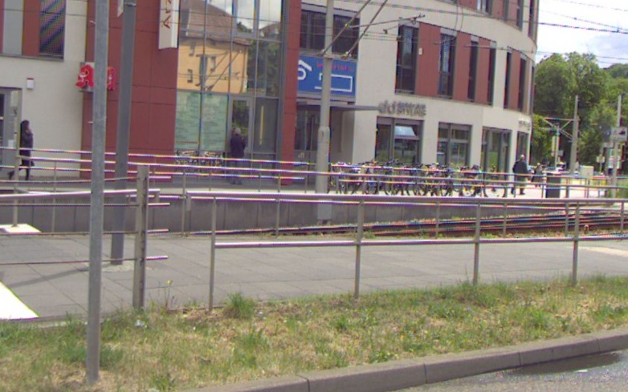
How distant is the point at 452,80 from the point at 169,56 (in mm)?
15099

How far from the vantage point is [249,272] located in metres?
7.73

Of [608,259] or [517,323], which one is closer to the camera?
[517,323]

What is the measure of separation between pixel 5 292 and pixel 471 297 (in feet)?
14.0

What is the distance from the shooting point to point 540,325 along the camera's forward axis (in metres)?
6.74

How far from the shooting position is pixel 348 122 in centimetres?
3132

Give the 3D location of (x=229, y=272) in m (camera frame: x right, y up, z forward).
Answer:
(-0.84, -0.71, 7.70)

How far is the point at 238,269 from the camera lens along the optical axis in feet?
25.7

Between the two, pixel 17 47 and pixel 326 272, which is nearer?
pixel 326 272

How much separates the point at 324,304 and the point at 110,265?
2273mm

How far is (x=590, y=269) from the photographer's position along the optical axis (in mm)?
9338

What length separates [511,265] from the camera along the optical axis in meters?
9.50

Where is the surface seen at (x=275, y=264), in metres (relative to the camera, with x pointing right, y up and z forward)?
(-0.42, -0.70, 8.35)

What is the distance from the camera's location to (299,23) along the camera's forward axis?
29527 mm

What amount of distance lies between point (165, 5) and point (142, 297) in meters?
19.5

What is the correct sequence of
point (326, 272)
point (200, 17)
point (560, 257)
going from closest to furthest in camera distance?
1. point (326, 272)
2. point (560, 257)
3. point (200, 17)

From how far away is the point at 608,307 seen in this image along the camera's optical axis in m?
7.80

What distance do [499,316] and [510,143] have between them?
3675 cm

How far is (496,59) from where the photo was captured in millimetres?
39656

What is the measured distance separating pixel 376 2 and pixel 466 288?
25.2m

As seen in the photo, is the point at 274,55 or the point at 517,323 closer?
the point at 517,323

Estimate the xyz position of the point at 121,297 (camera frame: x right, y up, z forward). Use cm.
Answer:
(-152, -77, 610)

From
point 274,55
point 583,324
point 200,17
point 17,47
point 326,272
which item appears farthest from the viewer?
point 274,55
